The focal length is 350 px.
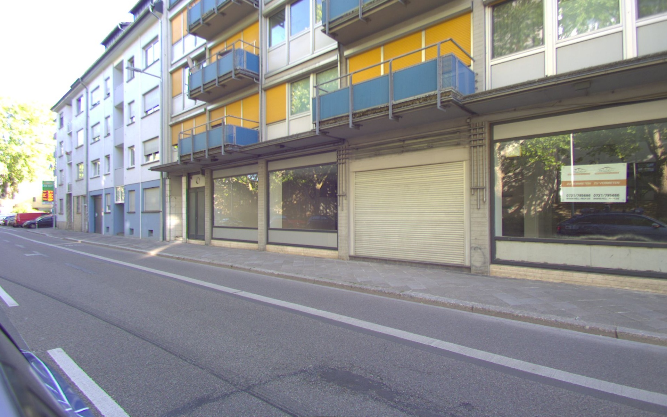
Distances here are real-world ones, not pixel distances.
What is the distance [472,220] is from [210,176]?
11.8 metres

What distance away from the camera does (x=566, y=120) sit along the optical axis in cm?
685

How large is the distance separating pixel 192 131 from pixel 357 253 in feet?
36.4

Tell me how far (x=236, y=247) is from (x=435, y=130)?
9.33 metres

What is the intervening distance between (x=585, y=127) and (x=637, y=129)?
979 mm

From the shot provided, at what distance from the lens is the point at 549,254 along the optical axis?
7041mm

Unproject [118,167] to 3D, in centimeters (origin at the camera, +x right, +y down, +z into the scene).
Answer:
(-1504, -278, 2488)

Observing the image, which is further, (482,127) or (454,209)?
(454,209)

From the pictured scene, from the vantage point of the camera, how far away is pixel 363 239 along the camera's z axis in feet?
33.0

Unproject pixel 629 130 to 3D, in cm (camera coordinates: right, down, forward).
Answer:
(577, -144, 664)

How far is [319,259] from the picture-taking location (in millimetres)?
10872

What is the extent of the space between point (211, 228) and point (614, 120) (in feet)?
47.2

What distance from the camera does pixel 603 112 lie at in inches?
254

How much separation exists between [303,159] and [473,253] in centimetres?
622

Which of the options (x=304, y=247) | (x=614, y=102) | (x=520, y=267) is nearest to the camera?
(x=614, y=102)

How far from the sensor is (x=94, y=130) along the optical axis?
92.6 ft

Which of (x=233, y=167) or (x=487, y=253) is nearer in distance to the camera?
(x=487, y=253)

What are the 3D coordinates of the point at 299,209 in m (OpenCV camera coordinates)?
(-1.63, 0.11, 19.84)

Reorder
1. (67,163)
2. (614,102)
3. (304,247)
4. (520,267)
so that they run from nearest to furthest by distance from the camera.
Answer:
1. (614,102)
2. (520,267)
3. (304,247)
4. (67,163)

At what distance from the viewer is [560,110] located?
6906 mm

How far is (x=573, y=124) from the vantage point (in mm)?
6749

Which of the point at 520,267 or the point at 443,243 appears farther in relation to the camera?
the point at 443,243

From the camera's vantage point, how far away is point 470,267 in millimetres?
7973
